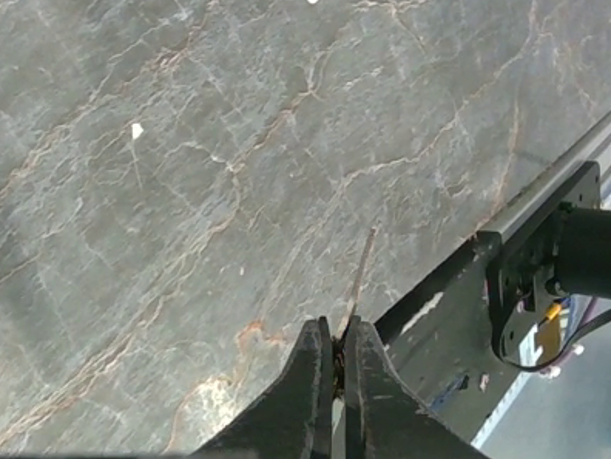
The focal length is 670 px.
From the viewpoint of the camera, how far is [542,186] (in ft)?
1.551

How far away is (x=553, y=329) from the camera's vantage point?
1.607 feet

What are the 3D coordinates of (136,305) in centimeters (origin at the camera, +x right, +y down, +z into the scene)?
(-5.3, 2.4, 21.3)

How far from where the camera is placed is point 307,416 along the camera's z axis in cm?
9.0

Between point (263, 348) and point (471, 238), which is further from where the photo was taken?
point (471, 238)

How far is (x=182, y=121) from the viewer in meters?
0.220

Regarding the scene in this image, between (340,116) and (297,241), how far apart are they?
0.057 meters

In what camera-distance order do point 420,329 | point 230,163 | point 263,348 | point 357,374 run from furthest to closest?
point 420,329
point 263,348
point 230,163
point 357,374

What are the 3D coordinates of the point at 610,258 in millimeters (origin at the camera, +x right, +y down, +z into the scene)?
(202, 19, 430)

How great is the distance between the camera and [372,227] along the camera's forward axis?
30.9 cm

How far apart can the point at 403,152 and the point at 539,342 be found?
22.7 centimetres

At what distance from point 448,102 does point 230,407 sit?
19.7cm

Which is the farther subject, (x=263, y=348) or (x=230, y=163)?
(x=263, y=348)

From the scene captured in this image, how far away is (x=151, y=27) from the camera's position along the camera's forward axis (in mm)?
207

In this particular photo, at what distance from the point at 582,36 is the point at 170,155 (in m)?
0.402

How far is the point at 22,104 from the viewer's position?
0.180 meters

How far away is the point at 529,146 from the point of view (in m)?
0.442
